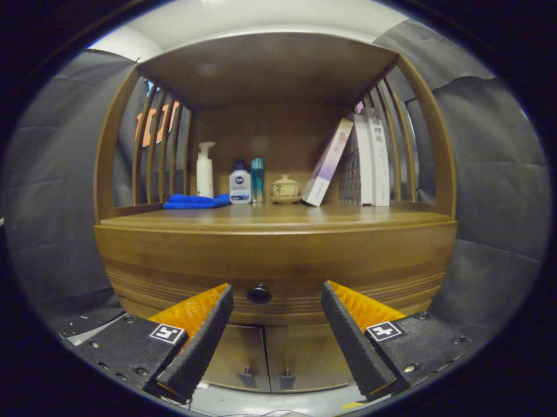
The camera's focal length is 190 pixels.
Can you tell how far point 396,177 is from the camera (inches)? 13.1 in
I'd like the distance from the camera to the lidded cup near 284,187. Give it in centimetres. 46.6 cm
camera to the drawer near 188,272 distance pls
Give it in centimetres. 19.4 cm
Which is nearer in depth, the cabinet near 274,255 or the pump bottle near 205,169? the cabinet
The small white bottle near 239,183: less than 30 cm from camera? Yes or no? no
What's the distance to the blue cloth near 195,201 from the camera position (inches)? 16.0 in
